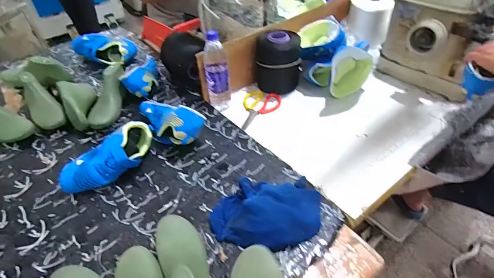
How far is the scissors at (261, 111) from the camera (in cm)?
90.3
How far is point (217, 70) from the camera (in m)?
0.84
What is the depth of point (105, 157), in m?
0.68
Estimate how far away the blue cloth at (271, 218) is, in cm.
62.0
